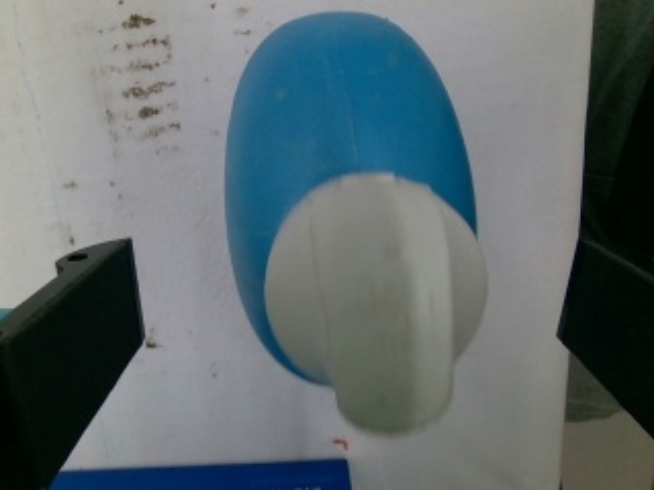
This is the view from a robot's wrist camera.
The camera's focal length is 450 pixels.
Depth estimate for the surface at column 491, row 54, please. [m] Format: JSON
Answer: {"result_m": 0.239}
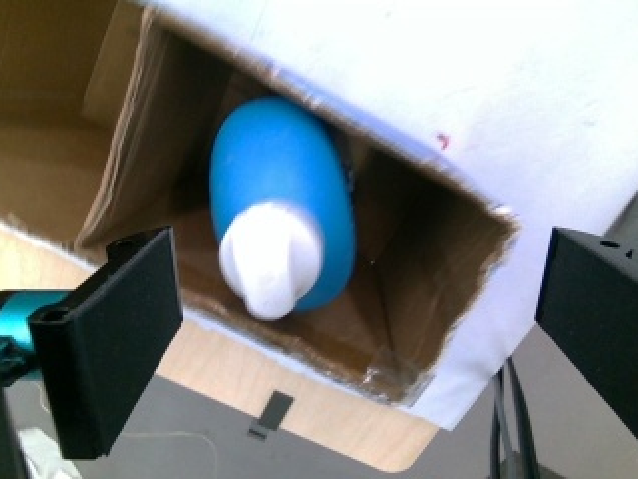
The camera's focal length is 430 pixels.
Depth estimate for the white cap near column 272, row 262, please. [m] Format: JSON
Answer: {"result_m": 0.130}
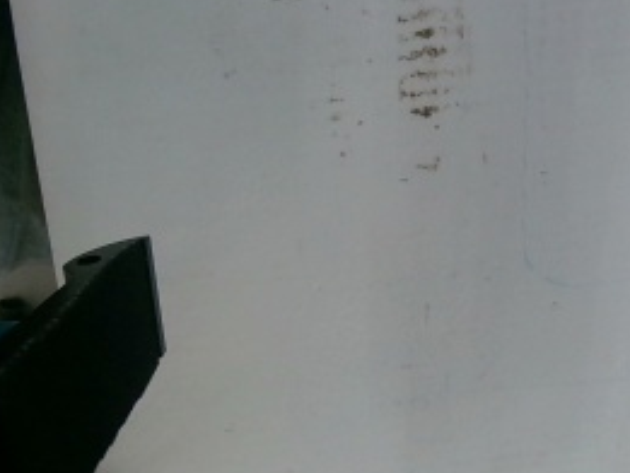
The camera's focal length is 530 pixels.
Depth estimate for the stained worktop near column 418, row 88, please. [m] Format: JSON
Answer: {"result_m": 0.310}
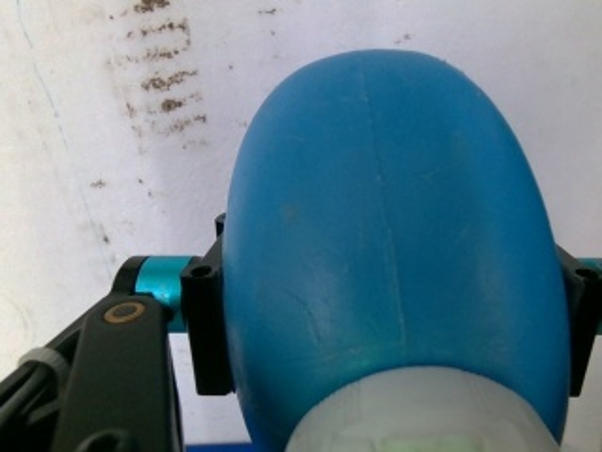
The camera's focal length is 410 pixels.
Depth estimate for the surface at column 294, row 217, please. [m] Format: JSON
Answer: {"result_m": 0.075}
